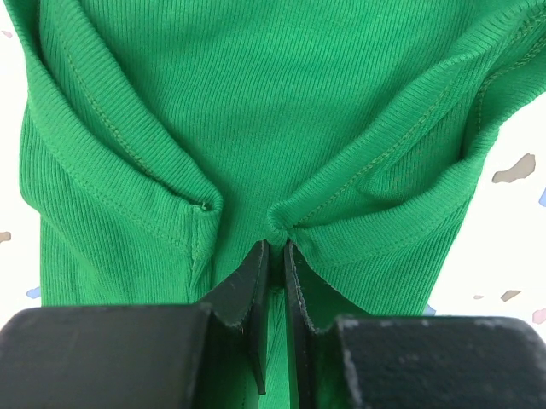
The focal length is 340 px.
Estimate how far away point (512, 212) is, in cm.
15.1
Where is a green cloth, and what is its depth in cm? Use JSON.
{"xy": [196, 129], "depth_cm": 15.0}
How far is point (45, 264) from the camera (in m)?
0.174
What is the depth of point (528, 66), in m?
0.133
